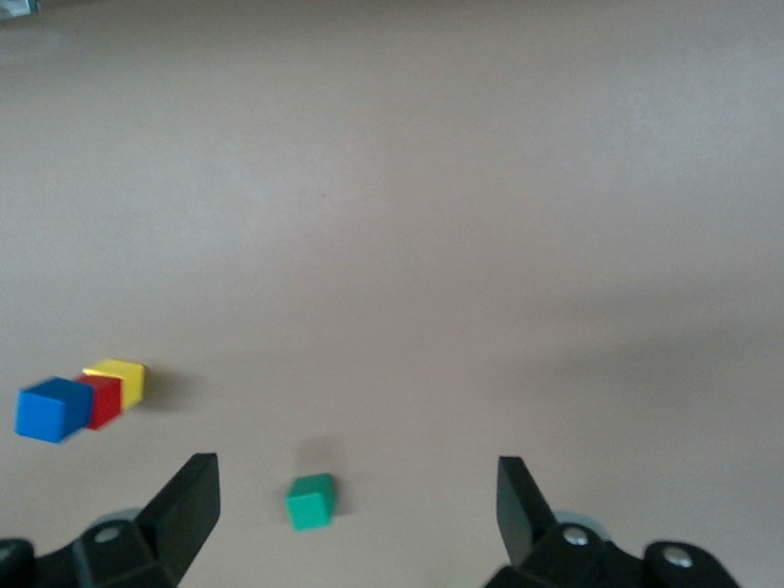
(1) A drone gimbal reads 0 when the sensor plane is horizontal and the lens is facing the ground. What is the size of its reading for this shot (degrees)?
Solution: 9
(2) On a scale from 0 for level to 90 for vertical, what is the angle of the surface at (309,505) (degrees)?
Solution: 6
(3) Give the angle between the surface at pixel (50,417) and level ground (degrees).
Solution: 2
